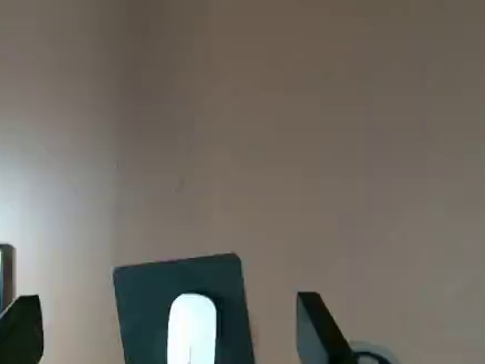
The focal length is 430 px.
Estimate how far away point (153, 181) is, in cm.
54.9
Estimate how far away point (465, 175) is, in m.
0.507
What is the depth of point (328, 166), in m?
0.525
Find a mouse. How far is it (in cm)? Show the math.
Pixel: (192, 337)
Endpoints: (168, 338), (216, 341)
Size in pixels = √((216 − 168)² + (341 − 338)²) = 48 px
True size ≈ 5.8 cm
Depth = focal length × true size / size in pixels = 430 × 5.8 / 48 = 52.0 cm
